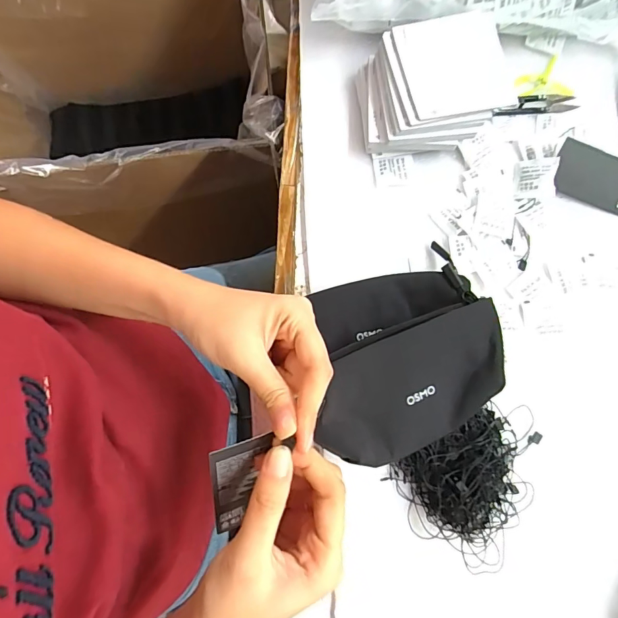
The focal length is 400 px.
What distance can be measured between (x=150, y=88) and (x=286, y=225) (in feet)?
2.816

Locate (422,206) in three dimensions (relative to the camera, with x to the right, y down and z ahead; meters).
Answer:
(0.119, -0.108, 0.424)

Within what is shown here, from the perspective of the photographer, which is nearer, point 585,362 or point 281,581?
point 281,581

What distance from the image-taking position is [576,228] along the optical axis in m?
0.414

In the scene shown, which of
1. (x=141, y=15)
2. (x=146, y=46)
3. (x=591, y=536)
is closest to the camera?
(x=591, y=536)

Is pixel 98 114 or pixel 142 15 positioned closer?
pixel 142 15

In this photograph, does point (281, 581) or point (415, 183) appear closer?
point (281, 581)

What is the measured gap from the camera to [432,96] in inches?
17.72

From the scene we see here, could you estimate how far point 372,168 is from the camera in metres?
0.437

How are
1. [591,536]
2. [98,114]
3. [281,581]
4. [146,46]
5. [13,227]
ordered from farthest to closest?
[98,114] > [146,46] > [591,536] > [13,227] > [281,581]

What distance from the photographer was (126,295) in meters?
0.271

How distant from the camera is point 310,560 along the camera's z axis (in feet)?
0.712

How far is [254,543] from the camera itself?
0.206m

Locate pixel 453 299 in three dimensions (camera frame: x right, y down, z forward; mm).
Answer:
(129, -9, 363)

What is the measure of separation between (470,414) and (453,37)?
38.0 centimetres

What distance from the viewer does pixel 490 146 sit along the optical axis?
0.435 m

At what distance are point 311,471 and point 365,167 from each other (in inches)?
12.92

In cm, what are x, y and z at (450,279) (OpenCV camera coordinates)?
(12.9, -2.7, 37.1)

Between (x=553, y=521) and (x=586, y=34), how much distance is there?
50.1 centimetres

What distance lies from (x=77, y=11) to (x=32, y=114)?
355 mm

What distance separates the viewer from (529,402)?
37.6cm

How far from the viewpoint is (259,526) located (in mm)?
208

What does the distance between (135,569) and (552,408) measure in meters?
0.370
